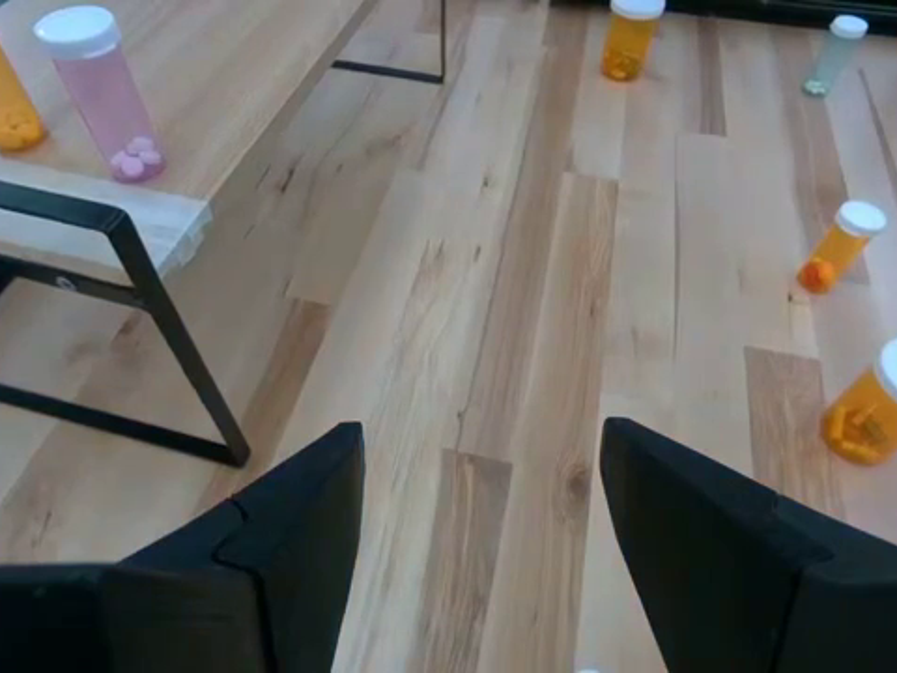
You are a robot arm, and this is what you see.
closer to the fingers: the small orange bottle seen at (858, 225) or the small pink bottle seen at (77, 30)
the small pink bottle
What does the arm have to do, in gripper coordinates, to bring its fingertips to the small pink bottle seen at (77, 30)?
left by 0.132 m / up by 0.086 m / forward by 0.135 m
